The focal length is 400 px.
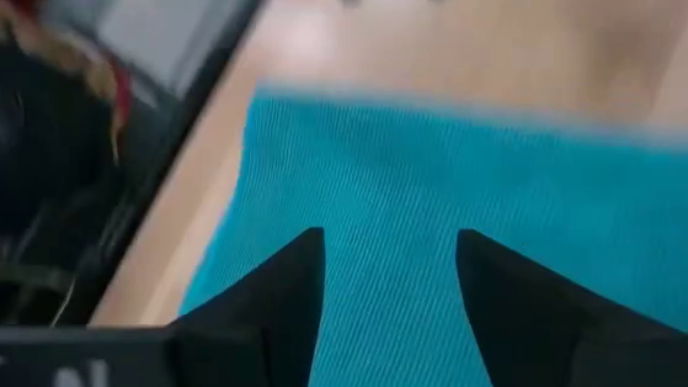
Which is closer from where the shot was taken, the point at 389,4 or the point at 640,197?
the point at 640,197

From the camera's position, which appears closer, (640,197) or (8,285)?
(640,197)

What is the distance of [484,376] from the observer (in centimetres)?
12.9

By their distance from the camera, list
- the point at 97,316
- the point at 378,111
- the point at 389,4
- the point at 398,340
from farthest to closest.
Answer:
1. the point at 97,316
2. the point at 389,4
3. the point at 378,111
4. the point at 398,340

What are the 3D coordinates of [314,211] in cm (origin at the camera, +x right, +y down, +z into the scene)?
(-1.3, 0.8, 18.4)

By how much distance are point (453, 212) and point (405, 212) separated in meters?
0.02

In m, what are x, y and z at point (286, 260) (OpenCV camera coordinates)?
(-0.013, 0.015, 0.090)

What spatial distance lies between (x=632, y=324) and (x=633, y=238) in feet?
0.24

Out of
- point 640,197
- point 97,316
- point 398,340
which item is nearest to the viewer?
point 640,197

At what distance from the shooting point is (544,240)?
133 mm

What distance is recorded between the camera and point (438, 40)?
0.19 meters

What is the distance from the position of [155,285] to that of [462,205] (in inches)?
7.33

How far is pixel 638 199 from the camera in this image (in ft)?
0.41

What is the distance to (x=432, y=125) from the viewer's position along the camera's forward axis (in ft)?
0.57

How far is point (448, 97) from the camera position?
0.578ft

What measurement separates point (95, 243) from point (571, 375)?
0.905 feet

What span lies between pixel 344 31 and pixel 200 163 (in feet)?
0.40

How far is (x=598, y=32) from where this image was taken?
0.15 metres

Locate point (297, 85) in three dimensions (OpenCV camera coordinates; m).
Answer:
(-0.028, -0.064, 0.237)

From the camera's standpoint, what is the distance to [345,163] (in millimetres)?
185

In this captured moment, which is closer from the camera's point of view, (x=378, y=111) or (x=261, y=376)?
(x=261, y=376)

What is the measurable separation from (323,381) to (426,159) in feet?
0.32

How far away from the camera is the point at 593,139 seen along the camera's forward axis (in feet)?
0.45
